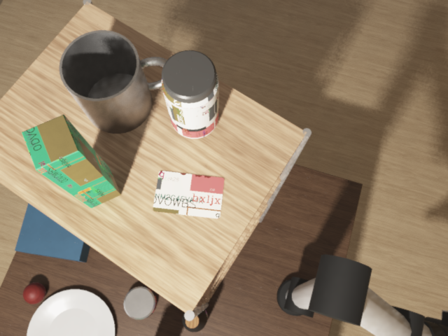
Q: Which of these is closer to the viewer: the jar located at (191, 93) or the mug located at (105, 76)?
A: jar
Q: Compare the depth of the spot at pixel (54, 242) and the card located at (188, 194). Which is farther?
A: spot at pixel (54, 242)
Q: I'm wondering how far the card located at (188, 194) is from the mug located at (105, 76). Use mm.
A: 205
Q: The spot at pixel (38, 308) farther than the box located at (70, 162) by (mm)?
A: 766
